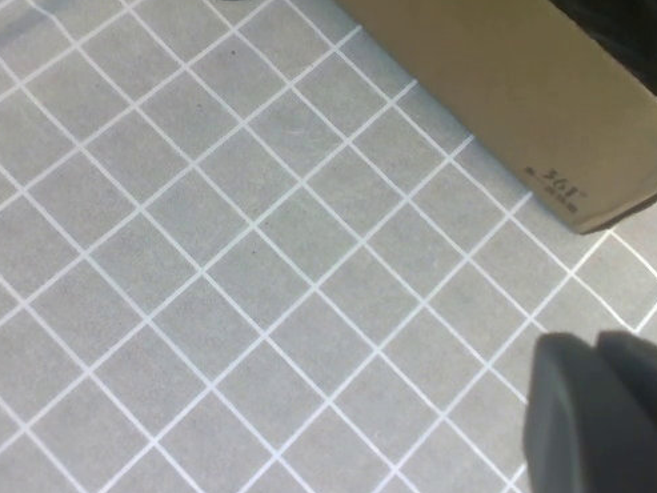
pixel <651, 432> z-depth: 7.8 cm
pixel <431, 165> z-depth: 47.9 cm
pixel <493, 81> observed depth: 43.8 cm
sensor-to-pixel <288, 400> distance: 41.6 cm
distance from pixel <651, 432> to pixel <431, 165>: 40.7 cm
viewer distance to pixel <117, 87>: 44.8 cm
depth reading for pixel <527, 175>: 47.6 cm
